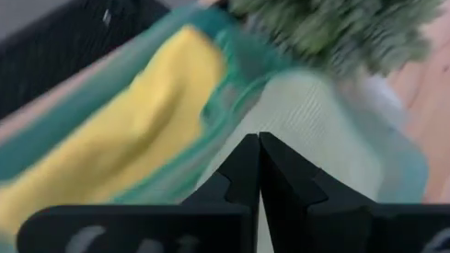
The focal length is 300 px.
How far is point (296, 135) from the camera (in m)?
0.153
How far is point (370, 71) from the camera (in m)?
0.180
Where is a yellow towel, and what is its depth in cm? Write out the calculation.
Pixel: (141, 129)
Opposite edges: (87, 120), (139, 181)
Size in the image = √((139 - 87)² + (181 - 120)²) = 80 px
Actual size ≈ 4.5 cm
Depth = focal length × actual size / size in the image = 300 × 4.5 / 80 = 16.9 cm
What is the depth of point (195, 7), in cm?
20.7
